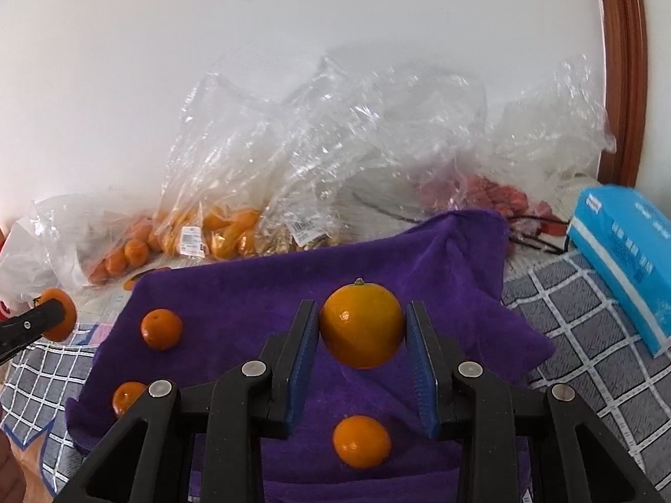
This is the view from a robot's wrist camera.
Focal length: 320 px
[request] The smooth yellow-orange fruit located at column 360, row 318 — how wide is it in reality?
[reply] 1.2 inches
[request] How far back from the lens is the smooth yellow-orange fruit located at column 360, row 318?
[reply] 4.2 inches
